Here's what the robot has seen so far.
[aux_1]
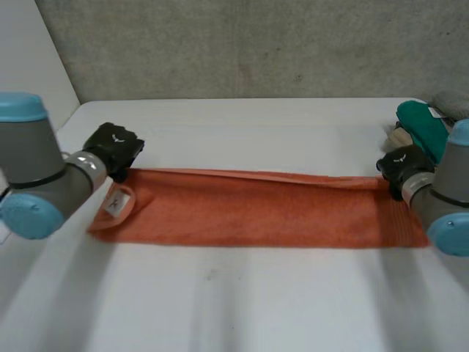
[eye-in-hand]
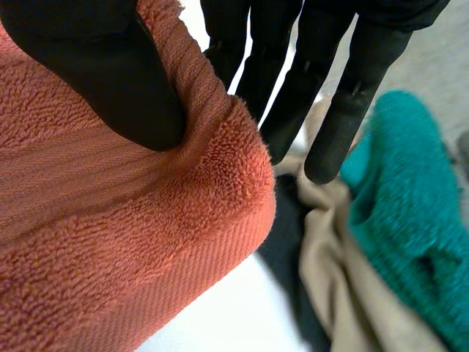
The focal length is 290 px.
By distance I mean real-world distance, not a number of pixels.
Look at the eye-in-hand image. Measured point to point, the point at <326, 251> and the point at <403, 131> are 9.3 centimetres apart.
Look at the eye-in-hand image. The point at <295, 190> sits 22.2 centimetres from the camera.
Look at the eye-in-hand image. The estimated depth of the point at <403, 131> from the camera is 18.9 centimetres.
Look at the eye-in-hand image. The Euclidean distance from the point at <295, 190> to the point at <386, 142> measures 7.1 centimetres.
